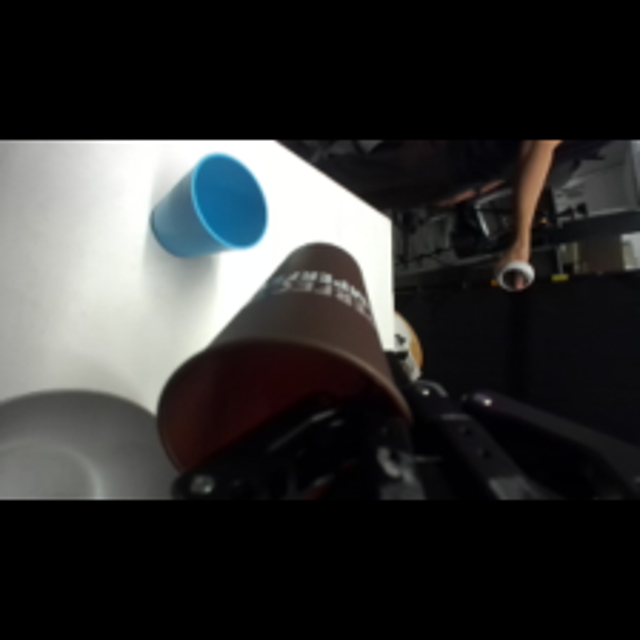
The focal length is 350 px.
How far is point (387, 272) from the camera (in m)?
0.662
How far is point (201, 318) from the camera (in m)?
0.349
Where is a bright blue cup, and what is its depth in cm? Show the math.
Pixel: (221, 204)
Endpoints: (178, 253), (253, 178)
Size in the image = √((253 − 178)² + (253 − 178)²) = 106 px
Physical size ≈ 9.6 cm
Depth = focal length × physical size ÷ size in the image = 350 × 9.6 ÷ 106 = 31.7 cm
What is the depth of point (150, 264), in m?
0.314
